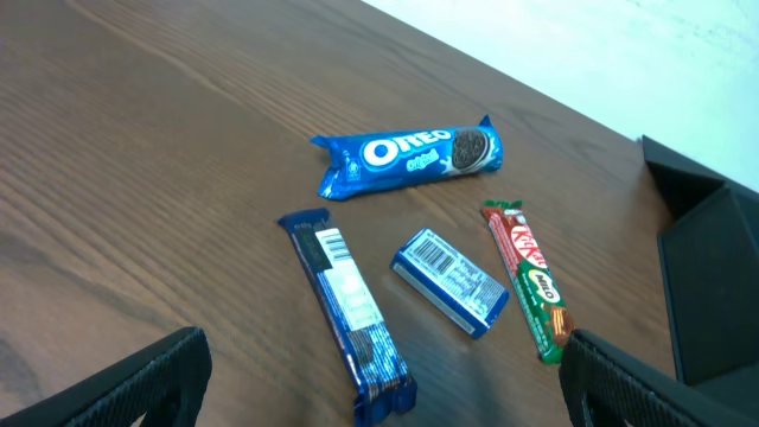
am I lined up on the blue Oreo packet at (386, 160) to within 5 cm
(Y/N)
Y
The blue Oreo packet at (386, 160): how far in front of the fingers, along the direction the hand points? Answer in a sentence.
The along-axis distance from the fingertips to the blue Oreo packet at (386, 160) works out to 0.215 m.
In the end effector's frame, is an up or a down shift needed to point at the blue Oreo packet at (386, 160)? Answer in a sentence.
For pointing at the blue Oreo packet at (386, 160), the required vertical shift in the gripper's frame is down.
